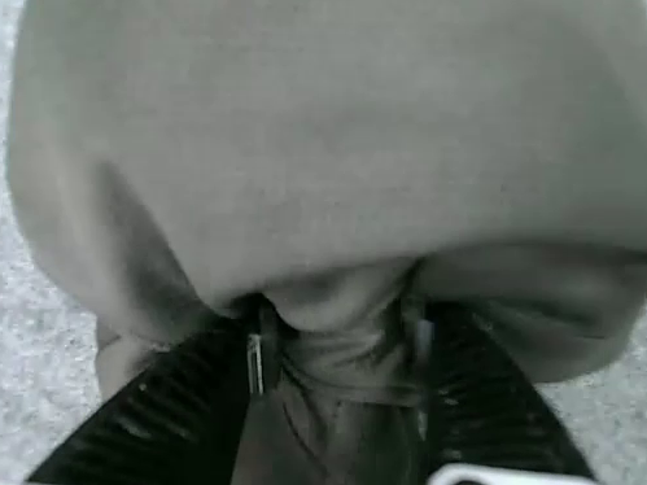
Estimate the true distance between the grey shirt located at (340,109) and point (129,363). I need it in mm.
Looks like 69 millimetres.
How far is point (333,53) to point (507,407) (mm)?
Roughly 63 millimetres.
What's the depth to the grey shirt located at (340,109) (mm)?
98 millimetres, roughly.
